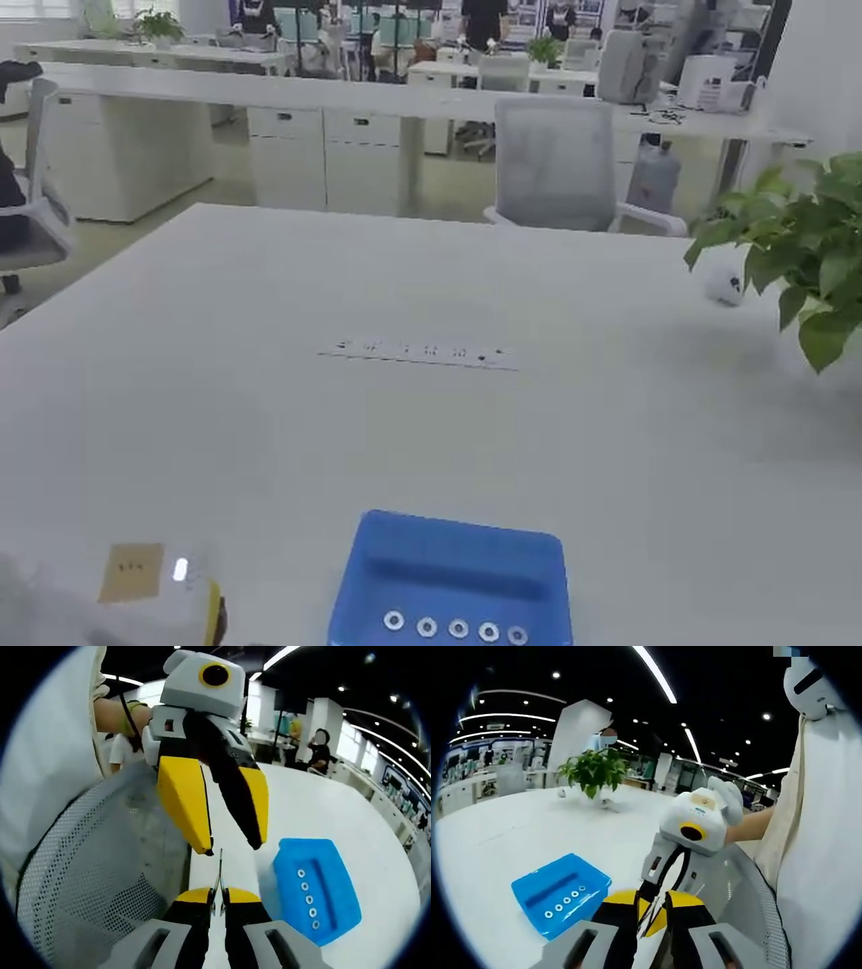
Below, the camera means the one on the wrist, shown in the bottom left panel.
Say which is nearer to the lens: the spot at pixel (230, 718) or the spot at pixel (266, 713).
the spot at pixel (230, 718)

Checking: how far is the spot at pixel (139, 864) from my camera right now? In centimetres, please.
about 16.8cm

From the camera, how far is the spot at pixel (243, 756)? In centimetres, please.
about 8.9cm

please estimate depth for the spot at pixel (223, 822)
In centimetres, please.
about 30.0cm

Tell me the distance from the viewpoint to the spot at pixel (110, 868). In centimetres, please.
about 12.9cm

